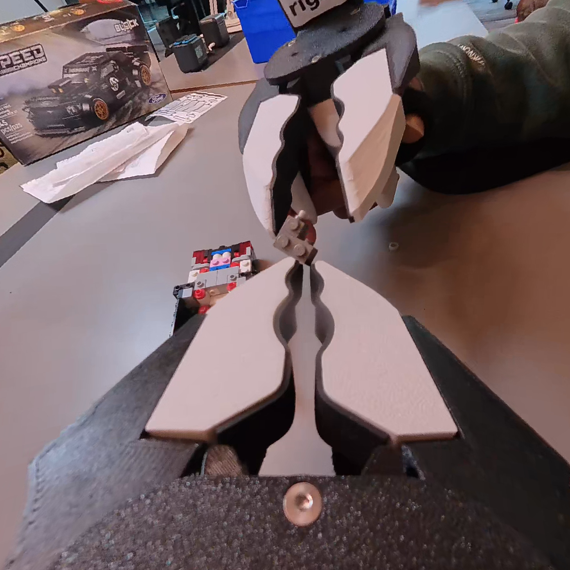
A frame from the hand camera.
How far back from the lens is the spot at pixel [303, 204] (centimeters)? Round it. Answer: The spot at pixel [303, 204] sits about 18cm away.
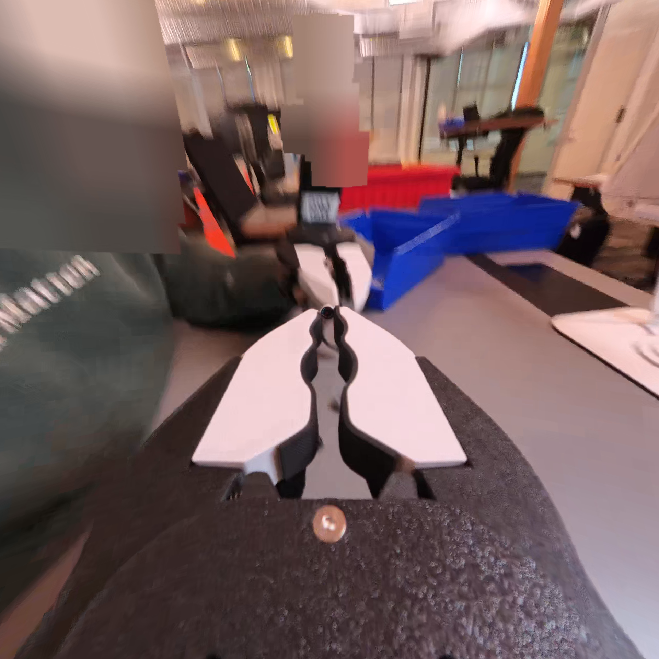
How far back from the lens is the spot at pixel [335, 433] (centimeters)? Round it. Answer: The spot at pixel [335, 433] sits about 26cm away.
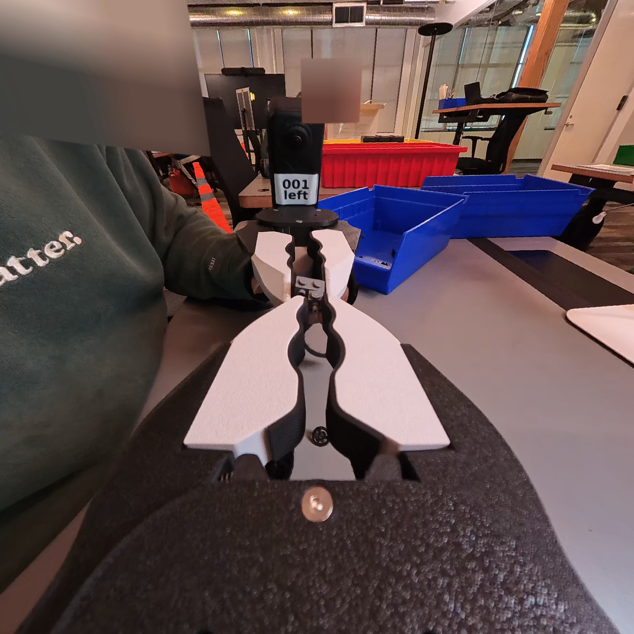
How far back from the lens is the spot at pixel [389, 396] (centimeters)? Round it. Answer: The spot at pixel [389, 396] sits about 8cm away.
